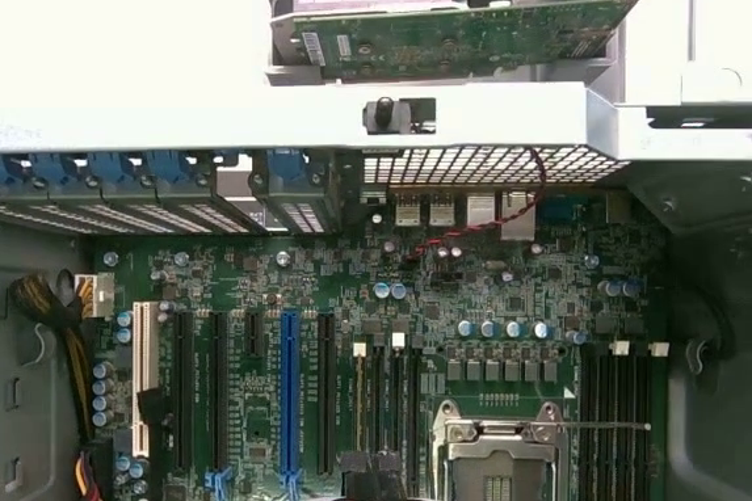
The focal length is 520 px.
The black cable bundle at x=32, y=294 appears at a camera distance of 9.1 inches.
